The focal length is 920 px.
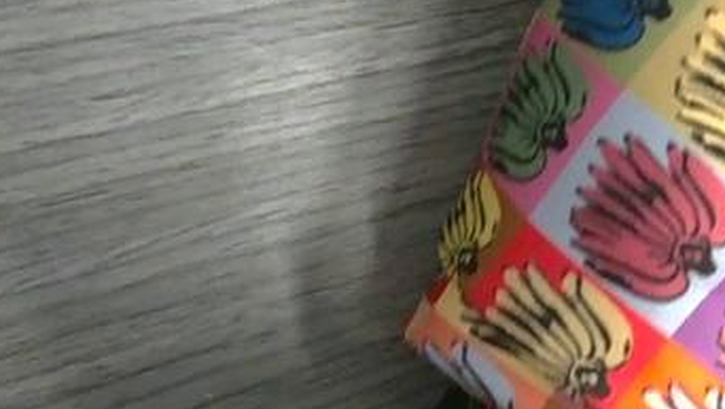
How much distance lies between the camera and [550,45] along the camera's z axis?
0.11 metres

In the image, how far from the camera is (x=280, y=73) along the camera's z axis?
130 millimetres

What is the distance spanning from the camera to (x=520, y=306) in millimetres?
110

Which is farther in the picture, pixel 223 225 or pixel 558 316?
pixel 223 225

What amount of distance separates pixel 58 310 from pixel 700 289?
0.265 feet

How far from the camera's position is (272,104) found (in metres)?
0.13

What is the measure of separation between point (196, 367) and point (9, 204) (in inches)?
1.26

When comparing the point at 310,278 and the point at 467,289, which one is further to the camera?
the point at 310,278

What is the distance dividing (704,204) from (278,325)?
0.208ft

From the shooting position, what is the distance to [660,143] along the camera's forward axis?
10.4 centimetres

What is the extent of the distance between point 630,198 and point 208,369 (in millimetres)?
64

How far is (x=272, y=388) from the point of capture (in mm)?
136

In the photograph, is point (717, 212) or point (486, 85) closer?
point (717, 212)

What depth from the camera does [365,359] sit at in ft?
0.46

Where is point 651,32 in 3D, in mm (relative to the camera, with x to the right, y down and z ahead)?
(34, -20, 105)

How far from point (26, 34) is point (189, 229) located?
0.03m

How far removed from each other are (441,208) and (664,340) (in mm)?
48

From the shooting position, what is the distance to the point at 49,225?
0.12 m

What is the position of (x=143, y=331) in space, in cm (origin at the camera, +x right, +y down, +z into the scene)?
(-2.9, 1.7, 12.8)

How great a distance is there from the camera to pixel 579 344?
0.350ft

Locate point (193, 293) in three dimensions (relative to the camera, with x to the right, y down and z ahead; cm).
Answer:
(-2.3, 1.2, 13.0)
